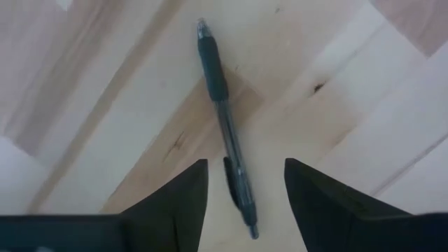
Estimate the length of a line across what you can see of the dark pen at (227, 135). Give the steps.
Real size ≈ 14.8 cm
Edge pixels: (200, 18), (252, 238)
Size in pixels = √((252 - 200)² + (238 - 18)²) = 226 px
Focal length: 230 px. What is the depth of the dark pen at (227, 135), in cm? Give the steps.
Depth = focal length · real size / size in pixels = 230 · 14.8 / 226 = 15.1 cm
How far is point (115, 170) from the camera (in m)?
0.157
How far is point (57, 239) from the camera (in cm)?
3.6
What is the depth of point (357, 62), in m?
0.127
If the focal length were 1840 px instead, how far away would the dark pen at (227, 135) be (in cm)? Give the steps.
Depth = focal length · real size / size in pixels = 1840 · 14.8 / 226 = 120.5 cm
